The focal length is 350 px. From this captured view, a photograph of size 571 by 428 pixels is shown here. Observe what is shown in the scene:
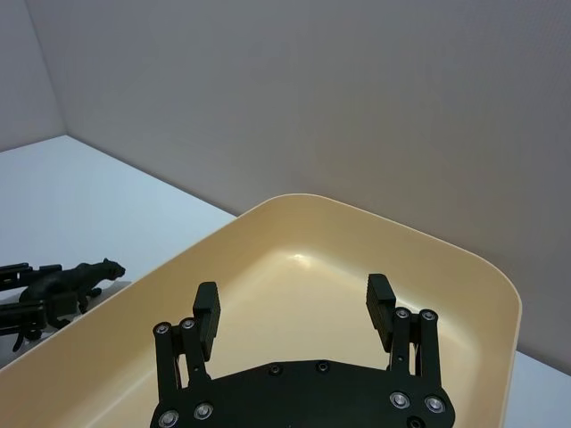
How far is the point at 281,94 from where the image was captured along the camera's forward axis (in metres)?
0.35

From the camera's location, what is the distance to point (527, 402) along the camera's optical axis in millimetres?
274

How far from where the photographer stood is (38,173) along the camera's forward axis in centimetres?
58.7

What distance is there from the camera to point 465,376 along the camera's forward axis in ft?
0.94

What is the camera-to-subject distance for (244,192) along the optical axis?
0.46 metres

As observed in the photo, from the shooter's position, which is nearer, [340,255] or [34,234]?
[340,255]

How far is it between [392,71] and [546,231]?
16.6 cm

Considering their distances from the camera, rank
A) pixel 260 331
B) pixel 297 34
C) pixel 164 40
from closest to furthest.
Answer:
pixel 297 34
pixel 260 331
pixel 164 40

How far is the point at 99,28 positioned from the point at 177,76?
16.0 centimetres

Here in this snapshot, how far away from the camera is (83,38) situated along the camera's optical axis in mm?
523

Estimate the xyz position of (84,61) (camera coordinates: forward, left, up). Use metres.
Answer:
(0.552, 0.317, 0.242)

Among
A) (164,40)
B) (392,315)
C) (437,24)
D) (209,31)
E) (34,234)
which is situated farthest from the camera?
(34,234)

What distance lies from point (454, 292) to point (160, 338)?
0.27 m

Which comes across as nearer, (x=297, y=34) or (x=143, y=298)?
(x=143, y=298)

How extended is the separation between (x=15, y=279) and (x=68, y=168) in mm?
329

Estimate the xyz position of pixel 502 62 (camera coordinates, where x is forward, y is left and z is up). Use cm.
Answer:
(22.5, -14.1, 9.8)

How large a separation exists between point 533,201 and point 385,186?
0.12 metres

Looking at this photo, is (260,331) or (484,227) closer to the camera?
(484,227)

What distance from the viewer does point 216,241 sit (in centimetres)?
32.8

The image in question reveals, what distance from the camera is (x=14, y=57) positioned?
615 mm

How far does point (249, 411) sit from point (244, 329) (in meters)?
0.23

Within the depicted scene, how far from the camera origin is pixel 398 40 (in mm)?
258

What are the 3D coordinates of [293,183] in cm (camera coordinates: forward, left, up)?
(39.9, -1.1, 3.5)
